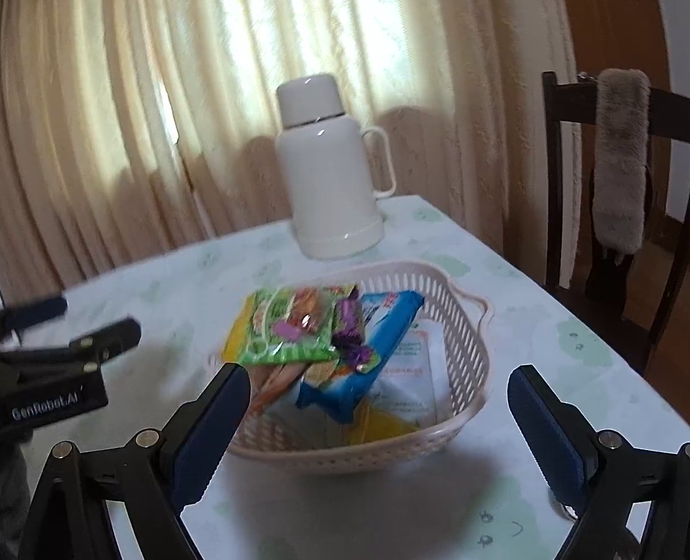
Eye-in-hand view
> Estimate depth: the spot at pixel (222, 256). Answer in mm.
554 millimetres
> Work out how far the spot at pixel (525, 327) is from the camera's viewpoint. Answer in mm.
266 millimetres
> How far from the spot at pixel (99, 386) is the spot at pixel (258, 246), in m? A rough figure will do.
0.46 metres
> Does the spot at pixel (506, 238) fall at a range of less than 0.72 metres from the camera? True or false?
false
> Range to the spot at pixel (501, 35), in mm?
827 millimetres
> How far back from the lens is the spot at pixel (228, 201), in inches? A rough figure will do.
36 inches
